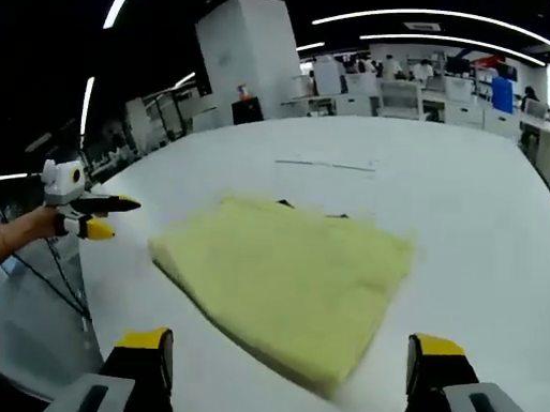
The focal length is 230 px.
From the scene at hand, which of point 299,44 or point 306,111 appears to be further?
point 299,44

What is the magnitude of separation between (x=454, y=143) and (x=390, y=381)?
0.676 m

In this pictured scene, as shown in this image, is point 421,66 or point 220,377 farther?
point 421,66

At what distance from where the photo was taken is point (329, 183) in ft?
1.413

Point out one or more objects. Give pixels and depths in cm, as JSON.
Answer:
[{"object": "garment", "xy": [287, 281], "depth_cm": 24.7}]

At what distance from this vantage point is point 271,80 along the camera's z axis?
2.828 m

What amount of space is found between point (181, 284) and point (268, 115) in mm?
2962

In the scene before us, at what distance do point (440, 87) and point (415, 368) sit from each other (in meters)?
4.352

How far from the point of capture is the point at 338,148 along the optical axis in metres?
0.609

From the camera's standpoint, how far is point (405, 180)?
382 mm

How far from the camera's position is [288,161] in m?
0.595

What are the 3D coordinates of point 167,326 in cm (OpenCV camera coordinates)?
(-13.1, 14.1, 22.2)

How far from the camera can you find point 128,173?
4.114ft

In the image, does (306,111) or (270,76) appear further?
(306,111)

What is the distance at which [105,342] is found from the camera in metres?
0.210

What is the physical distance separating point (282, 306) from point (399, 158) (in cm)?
43.8

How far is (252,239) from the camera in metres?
0.331

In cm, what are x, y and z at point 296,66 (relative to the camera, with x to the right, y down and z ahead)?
(30.8, -221.8, 309.8)
